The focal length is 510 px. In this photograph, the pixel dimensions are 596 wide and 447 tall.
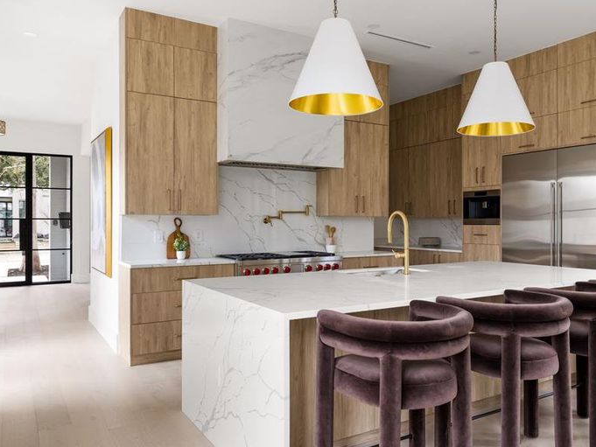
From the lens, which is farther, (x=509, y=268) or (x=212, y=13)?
(x=212, y=13)

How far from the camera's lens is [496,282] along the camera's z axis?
2.64 meters

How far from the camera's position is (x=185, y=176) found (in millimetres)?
4400

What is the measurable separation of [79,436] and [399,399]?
1.89 meters

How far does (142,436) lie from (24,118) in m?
7.71

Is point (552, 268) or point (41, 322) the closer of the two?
point (552, 268)

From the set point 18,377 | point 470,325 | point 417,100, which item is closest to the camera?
point 470,325

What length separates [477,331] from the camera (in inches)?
77.3

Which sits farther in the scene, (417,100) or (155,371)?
(417,100)

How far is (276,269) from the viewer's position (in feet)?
14.6

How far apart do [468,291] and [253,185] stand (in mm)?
3073

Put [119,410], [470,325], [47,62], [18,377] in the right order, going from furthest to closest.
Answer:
1. [47,62]
2. [18,377]
3. [119,410]
4. [470,325]

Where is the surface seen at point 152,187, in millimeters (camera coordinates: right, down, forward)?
(-1185, -295, 4258)

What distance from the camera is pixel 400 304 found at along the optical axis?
2.09m

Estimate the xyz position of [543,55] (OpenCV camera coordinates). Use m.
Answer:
(2.37, -1.62, 4.71)

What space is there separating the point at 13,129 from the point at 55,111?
119 centimetres

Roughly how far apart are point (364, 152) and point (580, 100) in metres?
2.10

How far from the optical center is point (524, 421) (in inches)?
98.6

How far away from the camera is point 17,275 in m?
8.97

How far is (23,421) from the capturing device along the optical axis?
116 inches

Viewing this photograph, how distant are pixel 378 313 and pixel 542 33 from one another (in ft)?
11.1

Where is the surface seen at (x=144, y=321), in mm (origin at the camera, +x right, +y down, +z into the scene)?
(-1176, 757, 4021)

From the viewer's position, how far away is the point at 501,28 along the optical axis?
4.27 meters
